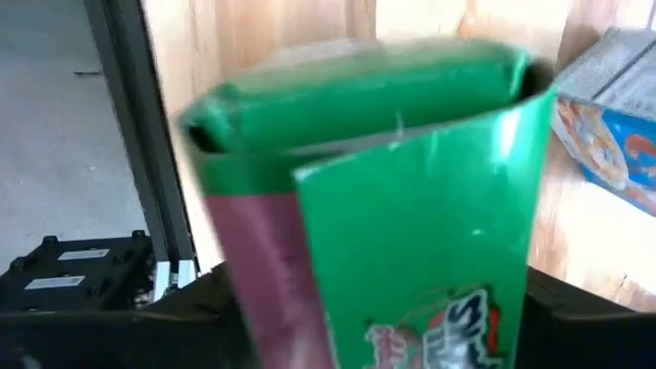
**gripper cam: up or down to line up with the green cereal box @ (410, 195)?**
up

